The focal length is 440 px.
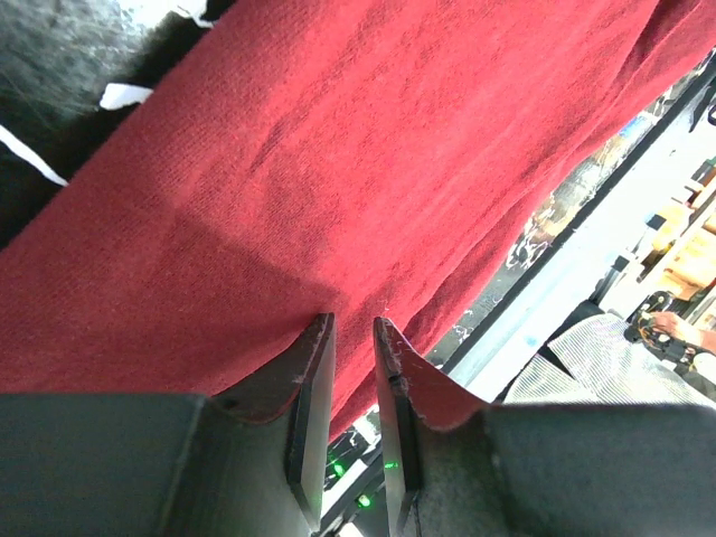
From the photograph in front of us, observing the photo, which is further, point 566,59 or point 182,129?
point 566,59

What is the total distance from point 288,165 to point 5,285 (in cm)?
5.6

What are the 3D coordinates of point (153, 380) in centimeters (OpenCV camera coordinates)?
(-5.0, 2.7, 10.6)

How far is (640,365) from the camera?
899 mm

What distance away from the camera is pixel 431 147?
12.9cm

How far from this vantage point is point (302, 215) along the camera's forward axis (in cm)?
10.8

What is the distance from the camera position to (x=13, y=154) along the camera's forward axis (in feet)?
0.214

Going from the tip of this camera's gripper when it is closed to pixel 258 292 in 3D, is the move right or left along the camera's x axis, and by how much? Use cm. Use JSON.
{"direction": "left", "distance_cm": 2.4}

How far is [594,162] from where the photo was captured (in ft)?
0.993

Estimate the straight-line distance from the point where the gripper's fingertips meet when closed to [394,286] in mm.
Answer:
29

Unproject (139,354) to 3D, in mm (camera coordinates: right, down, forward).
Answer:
(-49, 18, 96)

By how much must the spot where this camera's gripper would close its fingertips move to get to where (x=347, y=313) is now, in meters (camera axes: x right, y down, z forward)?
(-0.002, -0.004, 0.008)

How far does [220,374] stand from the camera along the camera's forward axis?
0.409ft

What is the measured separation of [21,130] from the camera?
2.52 inches

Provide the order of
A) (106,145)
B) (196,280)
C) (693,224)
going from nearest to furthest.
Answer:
1. (106,145)
2. (196,280)
3. (693,224)

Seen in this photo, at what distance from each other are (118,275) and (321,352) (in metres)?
0.051

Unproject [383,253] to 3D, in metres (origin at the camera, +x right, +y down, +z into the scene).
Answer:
(0.008, -0.007, 0.150)

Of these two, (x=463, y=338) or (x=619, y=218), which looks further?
(x=619, y=218)

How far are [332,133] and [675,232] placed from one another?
159.21 inches

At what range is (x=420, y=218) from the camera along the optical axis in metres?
0.153

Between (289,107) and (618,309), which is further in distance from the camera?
(618,309)

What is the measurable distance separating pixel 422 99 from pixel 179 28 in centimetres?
6.3

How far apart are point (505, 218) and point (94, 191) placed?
16.5 cm

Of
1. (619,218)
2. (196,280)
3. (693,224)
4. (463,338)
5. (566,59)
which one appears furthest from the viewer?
(693,224)

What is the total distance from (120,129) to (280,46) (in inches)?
1.16

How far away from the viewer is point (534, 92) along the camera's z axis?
0.151 m

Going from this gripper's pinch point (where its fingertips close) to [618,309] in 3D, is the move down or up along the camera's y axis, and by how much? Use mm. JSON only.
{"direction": "down", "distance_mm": 68}
